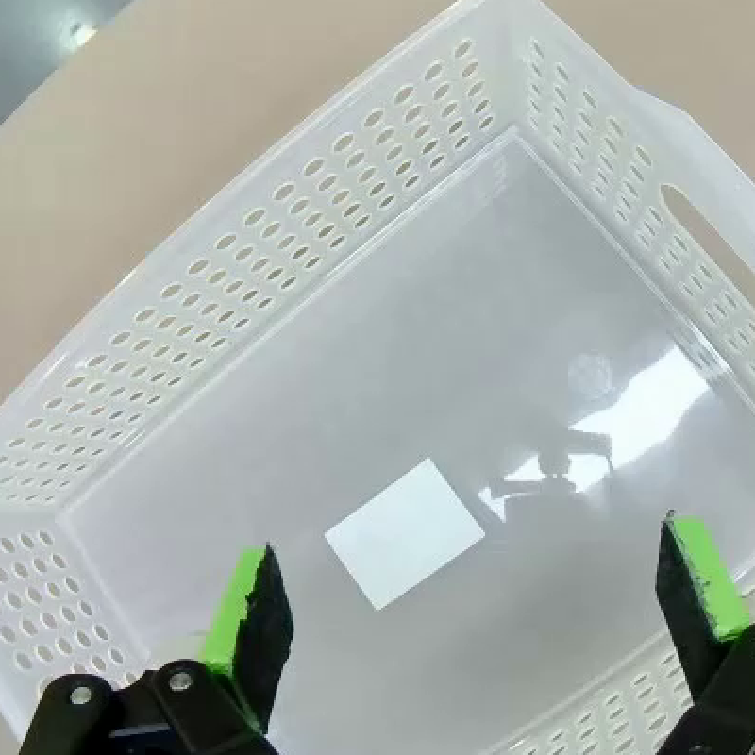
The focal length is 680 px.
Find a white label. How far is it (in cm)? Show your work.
Position in the image: (401, 531)
Opposite edges: (376, 497), (433, 575)
Span in the image = √((433 - 376)² + (575 - 497)²) = 97 px
Actual span ≈ 3.5 cm
Distance = focal length · actual span / span in the image = 680 · 3.5 / 97 = 24.5 cm
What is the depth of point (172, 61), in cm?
28.3
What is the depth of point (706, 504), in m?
0.227
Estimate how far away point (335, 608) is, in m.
0.242
